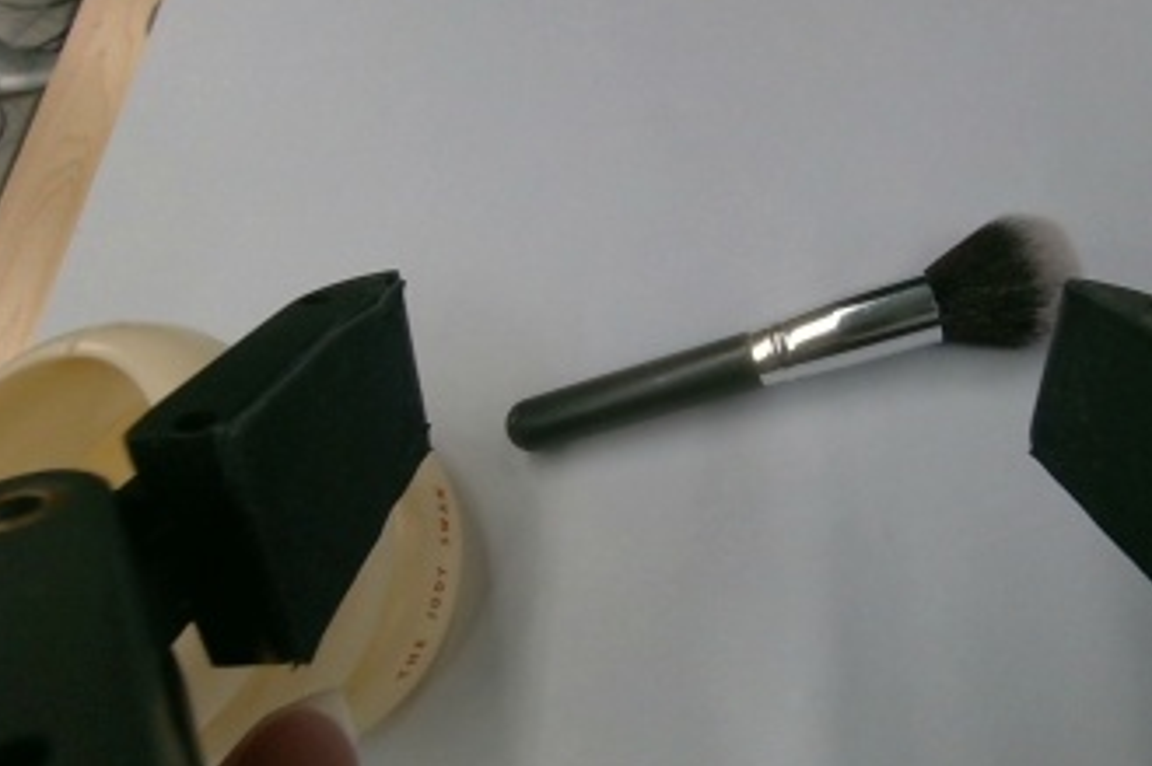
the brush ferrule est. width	16 millimeters.
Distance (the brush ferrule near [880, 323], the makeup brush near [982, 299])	26 millimeters.
